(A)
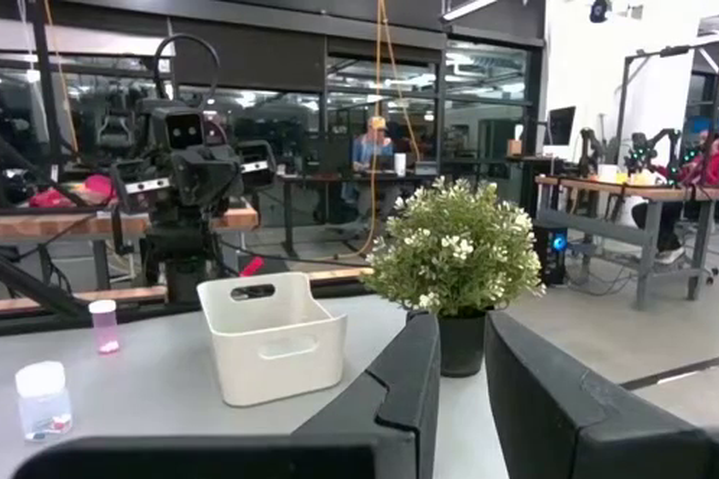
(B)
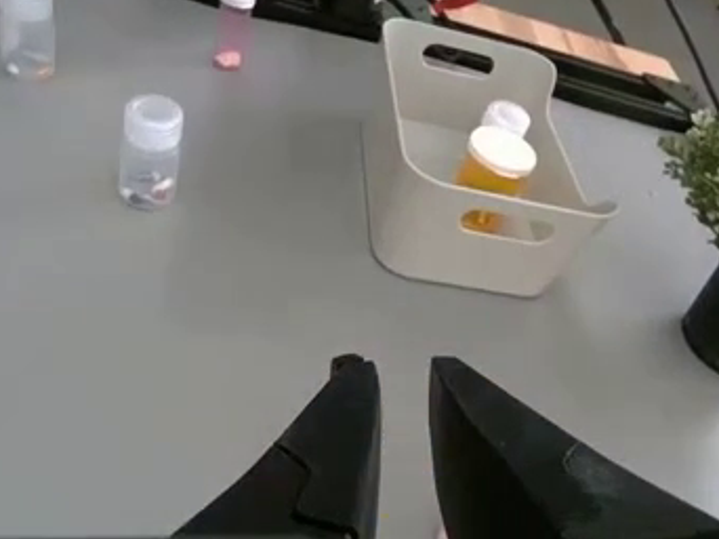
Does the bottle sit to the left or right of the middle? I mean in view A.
Left.
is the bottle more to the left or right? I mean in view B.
Left.
